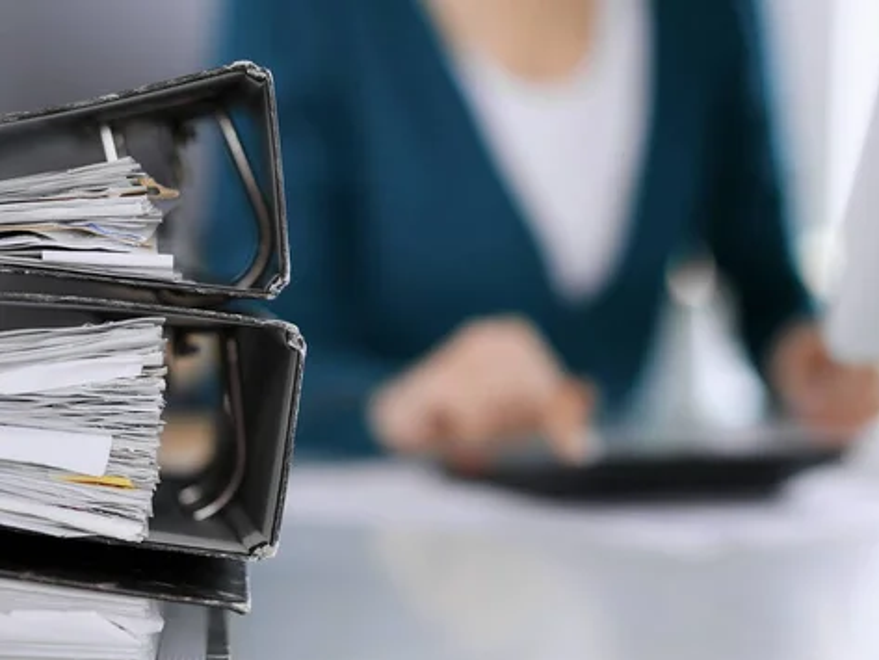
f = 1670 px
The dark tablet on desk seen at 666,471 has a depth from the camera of 856 millimetres.
